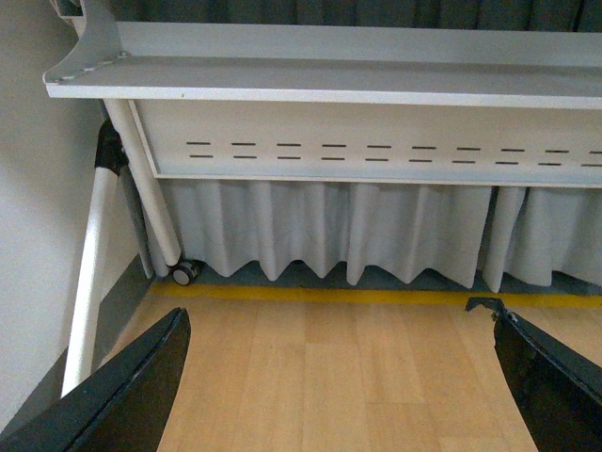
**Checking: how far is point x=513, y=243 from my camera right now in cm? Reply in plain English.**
About 89 cm from the camera.

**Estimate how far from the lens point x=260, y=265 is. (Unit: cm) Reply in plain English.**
Roughly 101 cm from the viewpoint.

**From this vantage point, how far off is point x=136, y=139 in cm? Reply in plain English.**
Looks like 73 cm.

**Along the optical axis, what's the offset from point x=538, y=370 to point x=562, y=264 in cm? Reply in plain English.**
Something like 83 cm.

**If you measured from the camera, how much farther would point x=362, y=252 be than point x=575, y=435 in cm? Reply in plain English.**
83 cm.

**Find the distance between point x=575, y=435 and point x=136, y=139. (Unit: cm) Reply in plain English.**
Approximately 78 cm.

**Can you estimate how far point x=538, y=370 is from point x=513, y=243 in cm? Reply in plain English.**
About 93 cm, straight-line.

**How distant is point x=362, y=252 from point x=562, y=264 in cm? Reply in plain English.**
It's about 49 cm.

